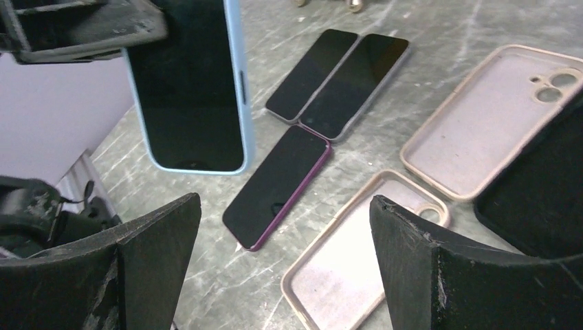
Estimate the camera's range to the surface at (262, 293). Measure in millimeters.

290 mm.

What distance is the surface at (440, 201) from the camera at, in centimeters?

23.9 cm.

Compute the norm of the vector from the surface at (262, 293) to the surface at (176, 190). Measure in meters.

0.222 m.

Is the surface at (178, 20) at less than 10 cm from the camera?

No.

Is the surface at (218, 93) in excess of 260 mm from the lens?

No.

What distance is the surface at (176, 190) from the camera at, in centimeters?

43.5 cm.

